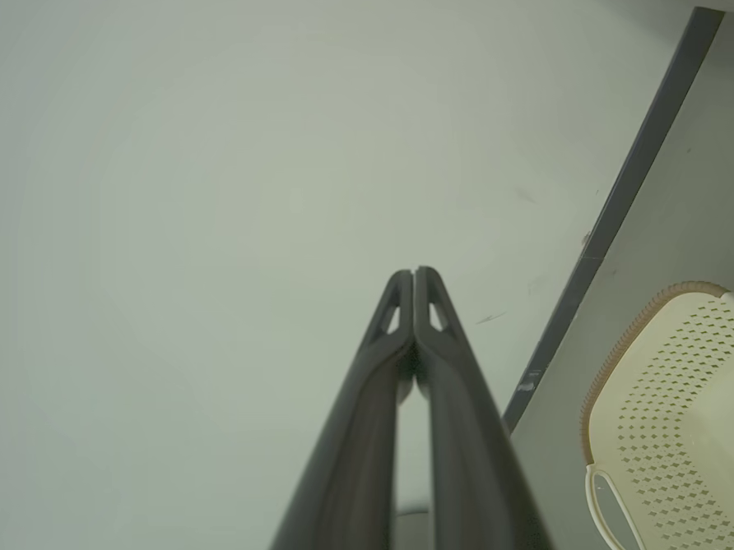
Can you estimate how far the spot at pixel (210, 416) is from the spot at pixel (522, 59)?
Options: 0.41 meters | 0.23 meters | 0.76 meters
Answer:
0.76 meters
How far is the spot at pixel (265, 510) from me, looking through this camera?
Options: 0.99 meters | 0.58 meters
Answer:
0.99 meters
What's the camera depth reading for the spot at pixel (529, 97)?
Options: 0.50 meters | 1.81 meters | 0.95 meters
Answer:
0.50 meters
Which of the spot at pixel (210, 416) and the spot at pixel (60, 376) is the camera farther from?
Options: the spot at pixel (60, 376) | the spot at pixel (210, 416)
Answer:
the spot at pixel (210, 416)
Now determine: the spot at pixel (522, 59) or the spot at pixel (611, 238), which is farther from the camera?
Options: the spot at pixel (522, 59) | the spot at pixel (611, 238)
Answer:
the spot at pixel (611, 238)
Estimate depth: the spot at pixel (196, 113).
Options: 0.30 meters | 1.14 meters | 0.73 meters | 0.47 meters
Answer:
0.47 meters
